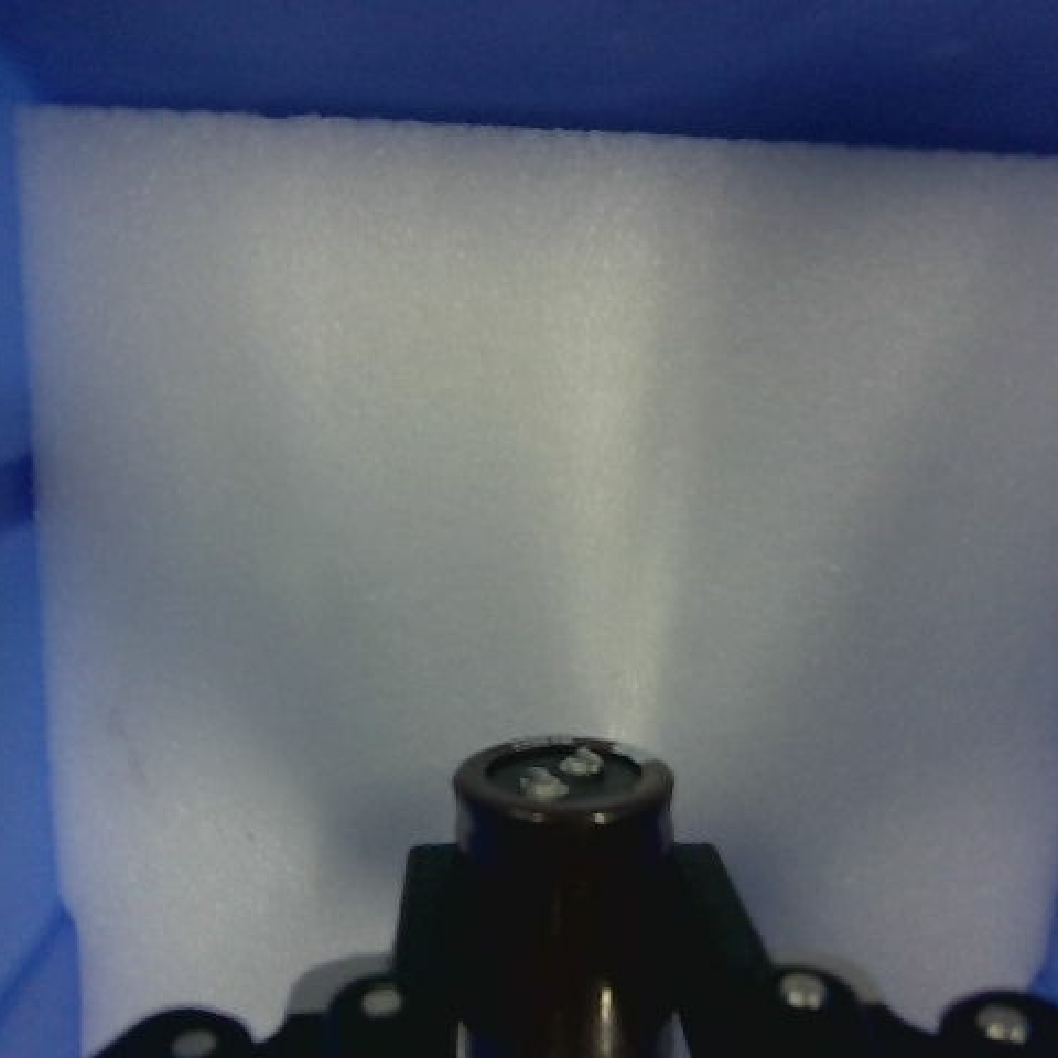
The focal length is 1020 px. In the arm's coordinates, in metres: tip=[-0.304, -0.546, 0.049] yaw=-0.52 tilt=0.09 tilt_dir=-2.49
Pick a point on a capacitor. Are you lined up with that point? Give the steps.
Capacitor: at (563, 838)
Spot straight below the gripper: (557, 823)
Gap right in the picture: about -0.001 m
Gap up in the picture: about 0.027 m
Picture right, in the arm's axes = (cos(yaw), sin(yaw)) = (cos(-0.52), sin(-0.52)) = (0.868, -0.497)
Picture up, in the arm's axes = (-sin(yaw), cos(yaw)) = (0.497, 0.868)
Move = gap right * picture right + gap up * picture up = -0.001 * (0.868, -0.497) + 0.027 * (0.497, 0.868) = (0.013, 0.024) m
New position = tip + move = (-0.304, -0.546) + (0.013, 0.024) = (-0.291, -0.522) m
Length of the move = sqrt(0.013^2 + 0.024^2) = 0.027 m
Lined up (within 0.02 m)? 0.027 >= 0.02, so no
